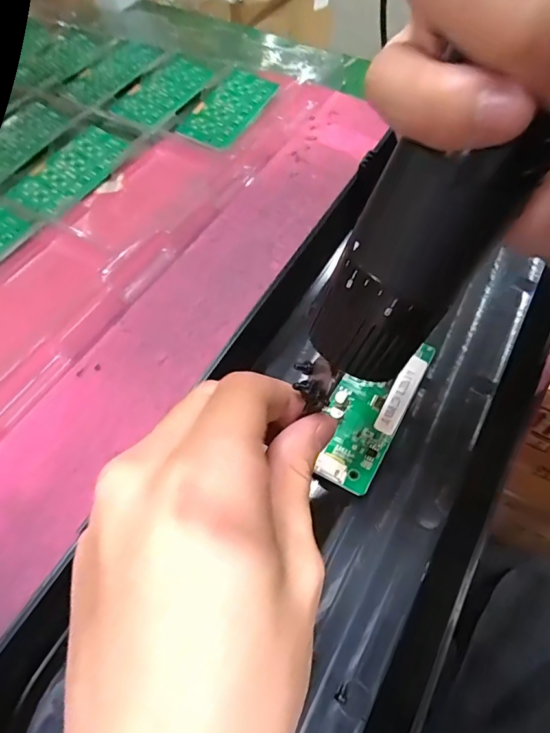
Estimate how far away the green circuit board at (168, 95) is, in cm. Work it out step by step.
Edges: (128, 120), (200, 63)
Actual span ≈ 8.2 cm
Span in pixels = sqrt((200 - 128)^2 + (120 - 63)^2) = 92 px
Focal length ≈ 470 px
Depth = focal length * actual span / span in pixels = 470 * 8.2 / 92 = 41.9 cm
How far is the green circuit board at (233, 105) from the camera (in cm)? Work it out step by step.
Edges: (260, 77), (198, 142)
Actual span ≈ 7.6 cm
Span in pixels = sqrt((260 - 198)^2 + (142 - 77)^2) = 90 px
Depth = focal length * actual span / span in pixels = 470 * 7.6 / 90 = 39.7 cm
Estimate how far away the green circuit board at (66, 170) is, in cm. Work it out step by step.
Edges: (26, 209), (117, 136)
Actual span ≈ 9.1 cm
Span in pixels = sqrt((117 - 26)^2 + (209 - 136)^2) = 117 px
Depth = focal length * actual span / span in pixels = 470 * 9.1 / 117 = 36.6 cm
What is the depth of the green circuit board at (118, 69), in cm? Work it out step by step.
Edges: (76, 101), (147, 45)
Actual span ≈ 8.5 cm
Span in pixels = sqrt((147 - 76)^2 + (101 - 45)^2) = 90 px
Depth = focal length * actual span / span in pixels = 470 * 8.5 / 90 = 44.4 cm
